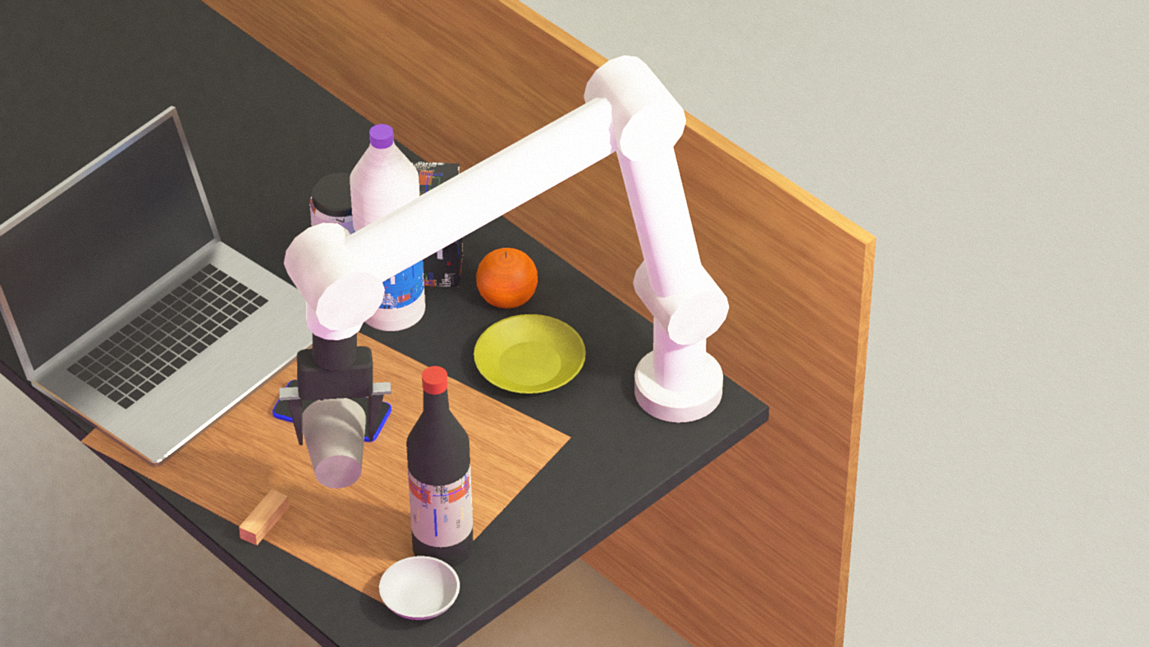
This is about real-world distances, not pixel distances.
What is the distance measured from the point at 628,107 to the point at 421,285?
1.974ft

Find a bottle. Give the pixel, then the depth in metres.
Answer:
[439,477], 3.942 metres

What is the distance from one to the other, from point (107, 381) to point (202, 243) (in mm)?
269

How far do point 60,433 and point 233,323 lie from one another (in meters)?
1.129

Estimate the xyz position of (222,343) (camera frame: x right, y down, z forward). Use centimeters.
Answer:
(-46.2, 2.6, 432.3)

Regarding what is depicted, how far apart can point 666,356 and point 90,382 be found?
2.462 ft

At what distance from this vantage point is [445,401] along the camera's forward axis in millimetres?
3891

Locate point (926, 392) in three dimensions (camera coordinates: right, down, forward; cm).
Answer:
(58.4, 11.4, 545.0)

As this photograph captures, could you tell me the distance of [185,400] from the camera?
13.941ft

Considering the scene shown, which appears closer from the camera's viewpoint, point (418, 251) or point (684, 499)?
point (418, 251)

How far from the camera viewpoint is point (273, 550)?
4.081 metres

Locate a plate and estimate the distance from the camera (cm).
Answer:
(529, 353), 431.9 cm

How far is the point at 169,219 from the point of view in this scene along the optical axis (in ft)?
14.396

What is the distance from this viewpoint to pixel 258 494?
13.605 feet

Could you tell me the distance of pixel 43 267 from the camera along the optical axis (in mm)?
4248

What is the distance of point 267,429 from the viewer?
13.870 ft

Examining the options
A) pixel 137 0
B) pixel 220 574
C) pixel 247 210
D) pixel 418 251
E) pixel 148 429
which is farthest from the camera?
pixel 220 574

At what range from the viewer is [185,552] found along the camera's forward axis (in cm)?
520.5
